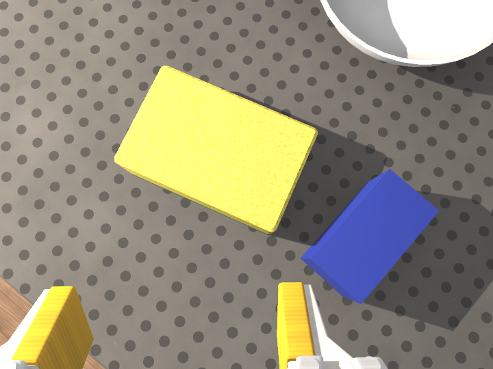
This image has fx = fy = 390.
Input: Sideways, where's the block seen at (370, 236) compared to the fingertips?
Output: right by 9.5 centimeters
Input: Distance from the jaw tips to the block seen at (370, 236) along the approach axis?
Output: ~9.4 centimeters
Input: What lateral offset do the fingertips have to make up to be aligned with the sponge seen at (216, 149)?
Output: right by 0.3 centimeters
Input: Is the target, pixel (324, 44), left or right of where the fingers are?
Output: right
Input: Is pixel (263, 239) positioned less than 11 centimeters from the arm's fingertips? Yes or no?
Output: no
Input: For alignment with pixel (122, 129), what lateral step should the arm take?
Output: left by 7.1 centimeters
